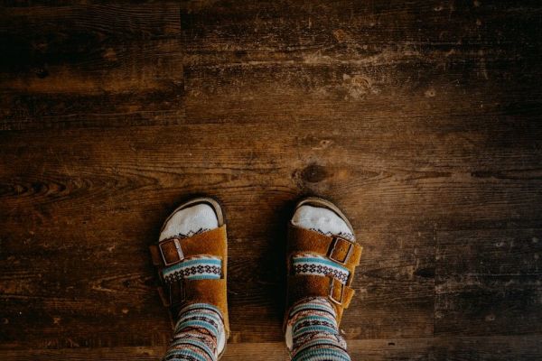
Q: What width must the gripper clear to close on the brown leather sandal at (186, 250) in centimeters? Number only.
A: 10.5
